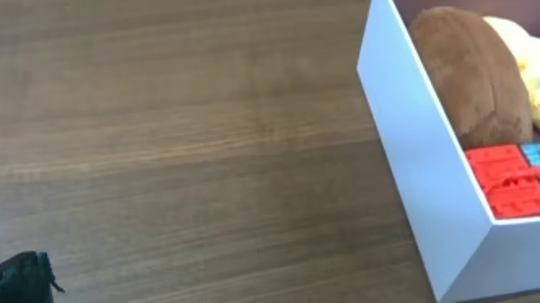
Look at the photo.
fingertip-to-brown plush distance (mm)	247
